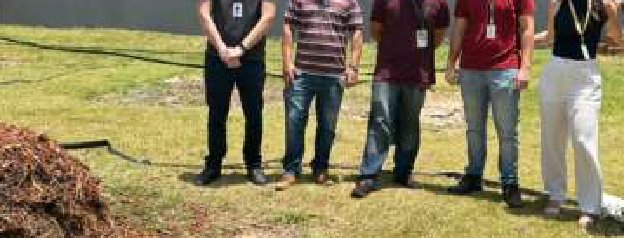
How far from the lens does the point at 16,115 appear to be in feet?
28.5

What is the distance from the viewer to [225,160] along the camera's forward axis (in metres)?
6.69

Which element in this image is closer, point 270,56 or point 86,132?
point 86,132

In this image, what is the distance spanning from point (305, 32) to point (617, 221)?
7.02ft

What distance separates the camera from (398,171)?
5884mm

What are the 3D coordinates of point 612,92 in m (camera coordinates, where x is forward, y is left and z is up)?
(9.36, -3.08, 0.27)

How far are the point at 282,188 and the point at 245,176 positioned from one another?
482 millimetres

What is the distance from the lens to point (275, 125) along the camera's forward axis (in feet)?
26.8

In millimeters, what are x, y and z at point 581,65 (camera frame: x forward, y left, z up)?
(4744, -1397, 280)

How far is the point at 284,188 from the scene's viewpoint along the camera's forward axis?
18.8 feet

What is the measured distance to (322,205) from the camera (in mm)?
5407

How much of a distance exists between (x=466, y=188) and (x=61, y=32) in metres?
11.6

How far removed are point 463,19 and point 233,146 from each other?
8.65 feet

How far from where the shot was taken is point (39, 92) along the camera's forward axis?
400 inches

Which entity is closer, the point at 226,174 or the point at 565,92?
the point at 565,92

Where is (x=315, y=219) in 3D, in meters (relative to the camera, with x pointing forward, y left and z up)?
(5.15, -0.02, -0.56)

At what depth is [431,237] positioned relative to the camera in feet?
15.5

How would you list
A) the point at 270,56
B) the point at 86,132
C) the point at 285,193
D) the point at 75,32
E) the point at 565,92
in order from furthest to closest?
1. the point at 75,32
2. the point at 270,56
3. the point at 86,132
4. the point at 285,193
5. the point at 565,92

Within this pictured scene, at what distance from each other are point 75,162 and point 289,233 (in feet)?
3.75

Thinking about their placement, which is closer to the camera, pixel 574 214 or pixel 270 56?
pixel 574 214

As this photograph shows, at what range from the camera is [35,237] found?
4133 millimetres

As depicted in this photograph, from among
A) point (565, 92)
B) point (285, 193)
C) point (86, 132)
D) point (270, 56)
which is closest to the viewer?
point (565, 92)

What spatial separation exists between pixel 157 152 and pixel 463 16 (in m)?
2.81
